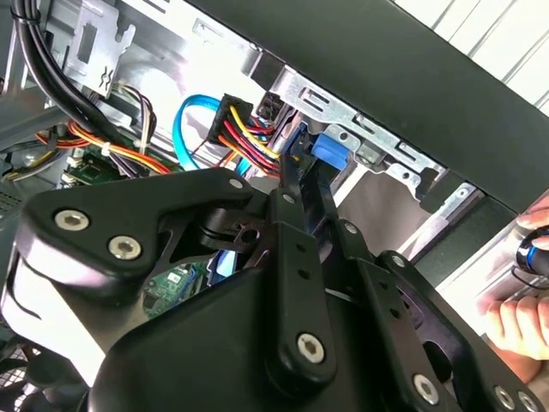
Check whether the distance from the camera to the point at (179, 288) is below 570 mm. yes
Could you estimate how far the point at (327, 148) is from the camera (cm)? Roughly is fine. about 15 cm
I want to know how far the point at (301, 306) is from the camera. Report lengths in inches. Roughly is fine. about 3 in
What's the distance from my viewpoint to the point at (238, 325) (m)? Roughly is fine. about 0.07 m
